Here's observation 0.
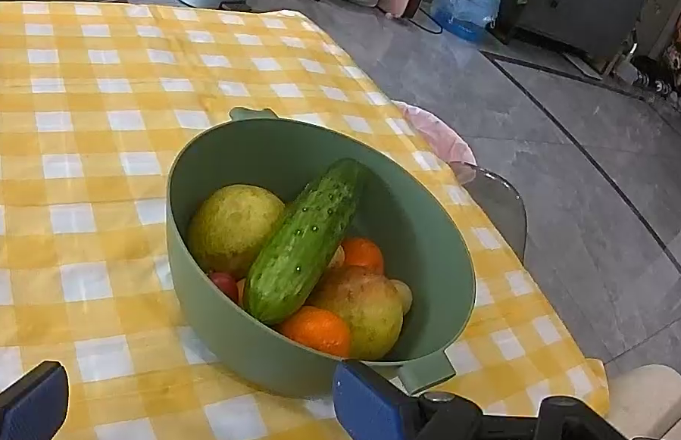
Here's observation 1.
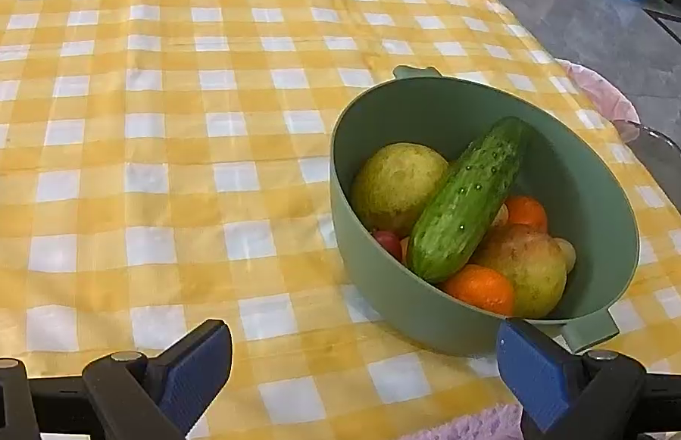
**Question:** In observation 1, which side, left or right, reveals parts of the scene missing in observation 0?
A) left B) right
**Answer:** A)

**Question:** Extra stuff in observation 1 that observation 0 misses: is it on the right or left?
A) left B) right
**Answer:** A)

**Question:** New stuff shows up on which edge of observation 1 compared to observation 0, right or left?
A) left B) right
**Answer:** A)

